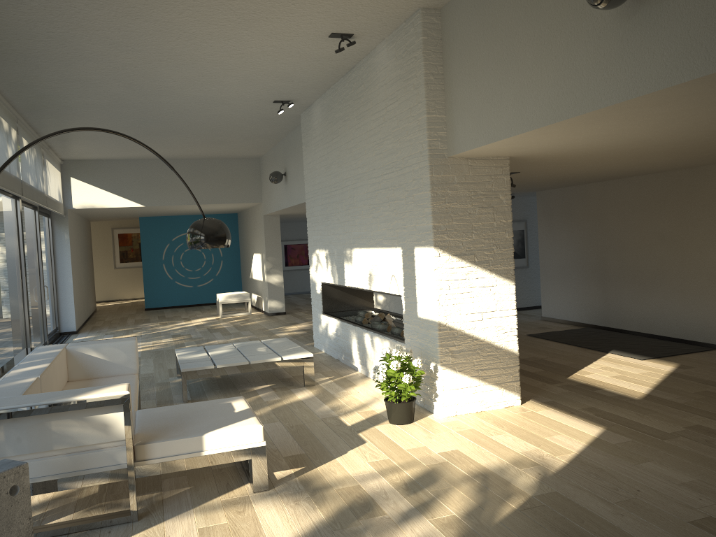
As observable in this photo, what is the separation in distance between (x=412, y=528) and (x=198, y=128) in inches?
274

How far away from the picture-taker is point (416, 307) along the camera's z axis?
496 centimetres

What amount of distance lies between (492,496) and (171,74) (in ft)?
15.6

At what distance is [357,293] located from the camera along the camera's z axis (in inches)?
309

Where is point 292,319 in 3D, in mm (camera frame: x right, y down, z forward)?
(-1193, 1071, 11317)

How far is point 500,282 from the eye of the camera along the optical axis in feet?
15.8

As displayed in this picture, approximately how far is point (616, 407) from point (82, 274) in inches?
430

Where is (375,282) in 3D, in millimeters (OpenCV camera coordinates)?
(167, 209, 5818)

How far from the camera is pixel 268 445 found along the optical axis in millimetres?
4257

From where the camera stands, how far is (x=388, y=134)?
17.3 ft

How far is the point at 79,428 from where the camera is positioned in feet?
10.3

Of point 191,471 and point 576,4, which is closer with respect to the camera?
point 576,4

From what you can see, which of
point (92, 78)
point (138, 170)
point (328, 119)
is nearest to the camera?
point (92, 78)

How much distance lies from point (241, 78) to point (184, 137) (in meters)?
3.37

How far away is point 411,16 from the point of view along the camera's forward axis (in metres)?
4.73

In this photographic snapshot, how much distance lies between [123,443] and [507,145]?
300 centimetres

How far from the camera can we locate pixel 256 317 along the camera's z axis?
1186 cm

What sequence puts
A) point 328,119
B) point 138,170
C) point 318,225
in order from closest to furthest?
1. point 328,119
2. point 318,225
3. point 138,170

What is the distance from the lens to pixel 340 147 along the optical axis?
6565 millimetres

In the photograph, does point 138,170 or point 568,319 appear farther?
point 138,170

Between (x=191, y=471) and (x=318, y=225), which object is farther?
(x=318, y=225)

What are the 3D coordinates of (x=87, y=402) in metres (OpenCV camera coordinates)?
(-1.34, 0.70, 3.08)

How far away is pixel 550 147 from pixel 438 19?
4.16 feet
